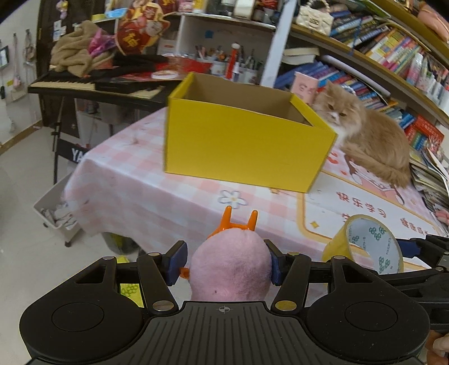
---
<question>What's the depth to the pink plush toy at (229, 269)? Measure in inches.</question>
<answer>4.3 inches.</answer>
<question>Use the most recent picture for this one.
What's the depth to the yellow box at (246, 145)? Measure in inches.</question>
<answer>10.9 inches.</answer>
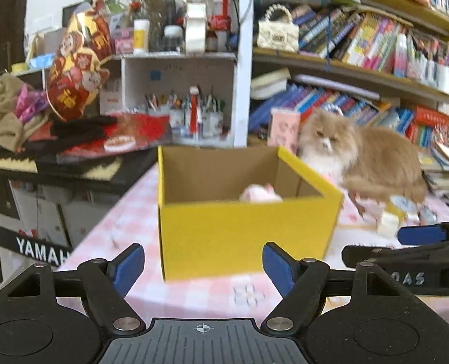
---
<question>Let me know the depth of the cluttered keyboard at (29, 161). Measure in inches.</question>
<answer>24.5 inches.</answer>
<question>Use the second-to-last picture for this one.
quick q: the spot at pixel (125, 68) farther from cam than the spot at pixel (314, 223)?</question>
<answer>Yep.</answer>
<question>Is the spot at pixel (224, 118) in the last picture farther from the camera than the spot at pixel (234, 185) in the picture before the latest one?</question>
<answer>Yep.</answer>
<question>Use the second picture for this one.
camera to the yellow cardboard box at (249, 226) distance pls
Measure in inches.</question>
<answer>12.0 inches.</answer>
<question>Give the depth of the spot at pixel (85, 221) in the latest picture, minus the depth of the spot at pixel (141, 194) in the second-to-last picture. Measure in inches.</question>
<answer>31.8 inches.</answer>
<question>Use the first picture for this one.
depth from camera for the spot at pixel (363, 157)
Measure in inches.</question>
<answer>20.1 inches.</answer>
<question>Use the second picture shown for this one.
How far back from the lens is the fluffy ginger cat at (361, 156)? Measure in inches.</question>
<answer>24.8 inches.</answer>
